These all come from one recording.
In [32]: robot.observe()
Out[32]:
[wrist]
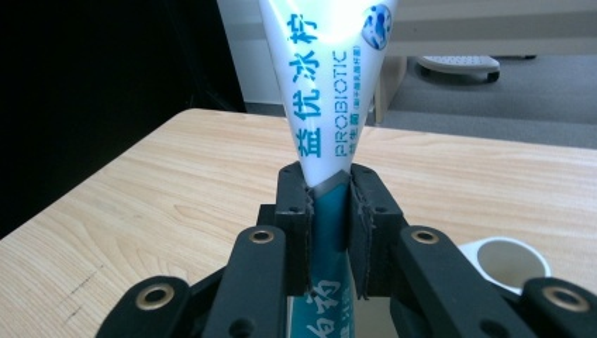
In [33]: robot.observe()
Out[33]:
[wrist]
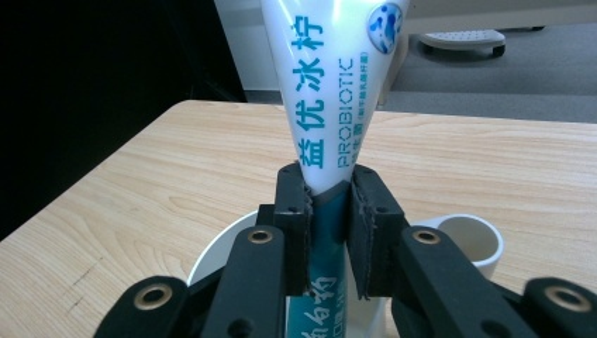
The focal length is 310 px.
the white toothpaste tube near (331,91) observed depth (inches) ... 3.1
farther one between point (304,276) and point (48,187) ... point (48,187)
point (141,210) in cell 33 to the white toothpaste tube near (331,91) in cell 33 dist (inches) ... 11.7
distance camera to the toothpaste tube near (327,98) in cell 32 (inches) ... 3.2
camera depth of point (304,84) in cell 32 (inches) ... 3.2
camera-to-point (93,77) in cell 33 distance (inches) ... 43.8
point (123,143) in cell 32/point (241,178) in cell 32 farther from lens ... point (123,143) in cell 32
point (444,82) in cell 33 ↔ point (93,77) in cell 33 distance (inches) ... 59.2
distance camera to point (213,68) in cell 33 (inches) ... 53.3
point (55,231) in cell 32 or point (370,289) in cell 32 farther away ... point (55,231) in cell 32
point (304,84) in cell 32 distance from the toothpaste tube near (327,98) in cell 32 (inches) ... 0.3
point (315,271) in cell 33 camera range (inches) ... 3.6
